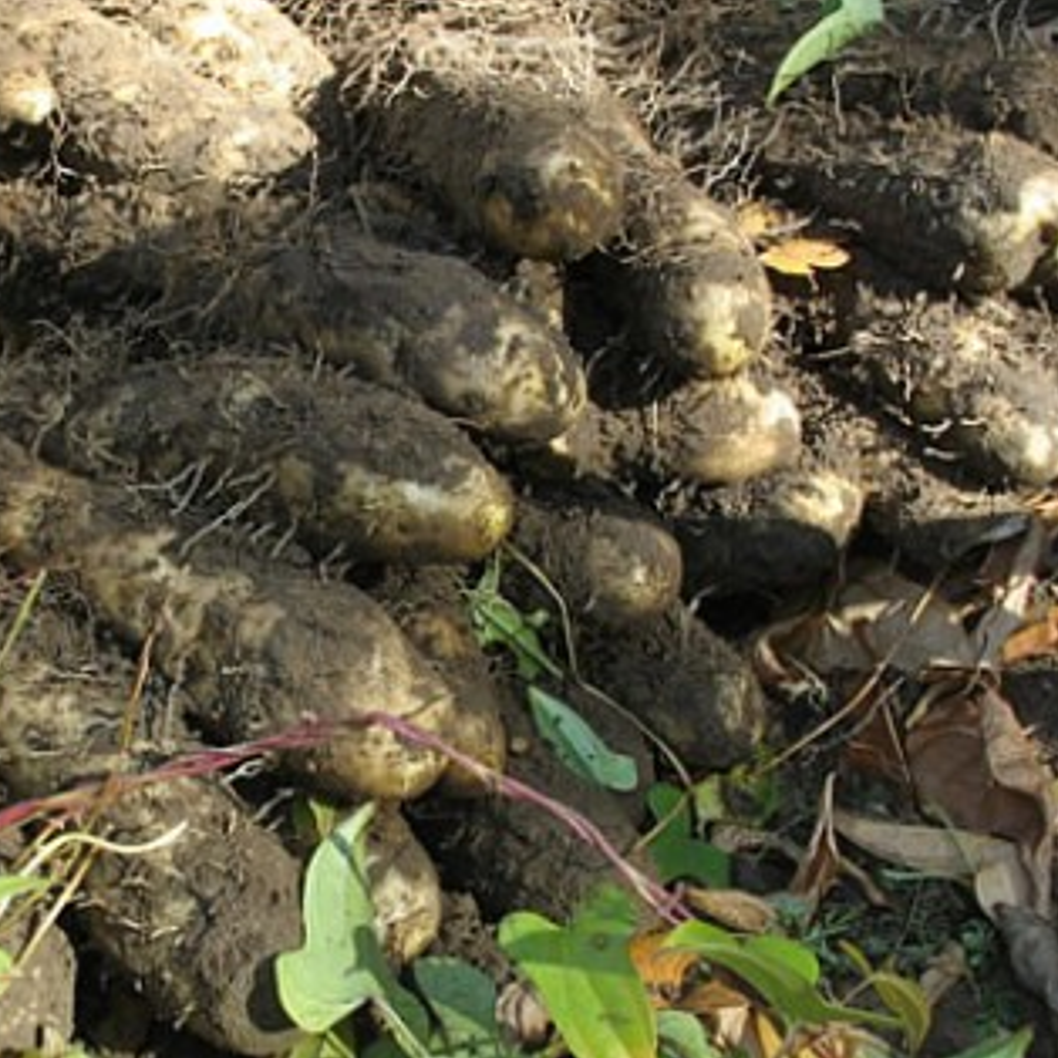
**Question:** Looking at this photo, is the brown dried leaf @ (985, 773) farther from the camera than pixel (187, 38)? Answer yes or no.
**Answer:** no

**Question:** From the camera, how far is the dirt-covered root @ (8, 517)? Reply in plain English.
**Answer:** 1.146 m or so.

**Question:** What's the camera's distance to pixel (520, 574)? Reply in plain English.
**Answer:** 1.214 m from the camera.

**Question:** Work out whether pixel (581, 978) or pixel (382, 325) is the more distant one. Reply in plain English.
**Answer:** Pixel (382, 325) is the farther one.

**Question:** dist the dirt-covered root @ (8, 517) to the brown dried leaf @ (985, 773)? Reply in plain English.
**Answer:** Around 0.420 m.

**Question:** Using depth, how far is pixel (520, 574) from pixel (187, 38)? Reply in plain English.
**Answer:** Best guess: 0.328 m.

